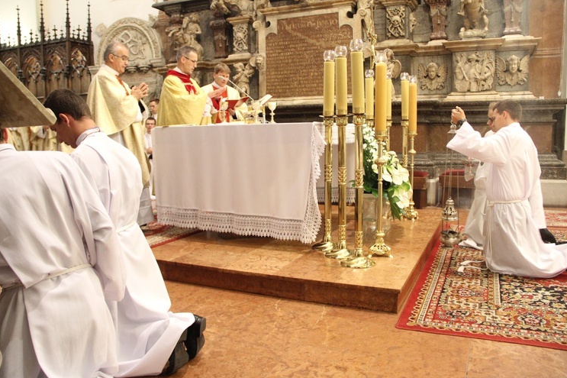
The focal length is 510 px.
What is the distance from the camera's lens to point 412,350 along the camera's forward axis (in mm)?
2570

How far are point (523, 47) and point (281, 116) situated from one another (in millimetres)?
3548

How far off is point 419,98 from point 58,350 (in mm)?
6540

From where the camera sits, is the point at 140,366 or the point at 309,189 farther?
the point at 309,189

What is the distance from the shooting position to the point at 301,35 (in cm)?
785

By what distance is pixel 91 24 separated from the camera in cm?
1108

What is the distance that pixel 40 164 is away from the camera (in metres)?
1.74

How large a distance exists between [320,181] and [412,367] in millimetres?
2823

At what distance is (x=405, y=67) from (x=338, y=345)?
5534 millimetres

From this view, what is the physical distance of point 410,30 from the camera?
24.3 feet

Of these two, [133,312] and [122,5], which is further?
[122,5]

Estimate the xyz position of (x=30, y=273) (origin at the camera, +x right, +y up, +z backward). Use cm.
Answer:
(-85, -28, -170)

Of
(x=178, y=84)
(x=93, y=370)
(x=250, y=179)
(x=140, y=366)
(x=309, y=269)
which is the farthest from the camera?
(x=178, y=84)

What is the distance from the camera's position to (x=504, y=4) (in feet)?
23.0

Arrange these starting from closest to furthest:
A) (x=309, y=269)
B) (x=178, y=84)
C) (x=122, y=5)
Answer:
(x=309, y=269) < (x=178, y=84) < (x=122, y=5)

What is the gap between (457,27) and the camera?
24.1 ft

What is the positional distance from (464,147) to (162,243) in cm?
267

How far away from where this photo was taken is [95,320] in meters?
1.86

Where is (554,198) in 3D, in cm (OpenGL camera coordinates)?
(358, -12, -672)

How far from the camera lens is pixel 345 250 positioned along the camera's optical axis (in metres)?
3.82

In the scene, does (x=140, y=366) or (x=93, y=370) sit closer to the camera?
(x=93, y=370)

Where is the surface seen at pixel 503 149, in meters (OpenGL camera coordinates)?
(1.64, 0.30, -3.79)

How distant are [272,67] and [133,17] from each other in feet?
13.2
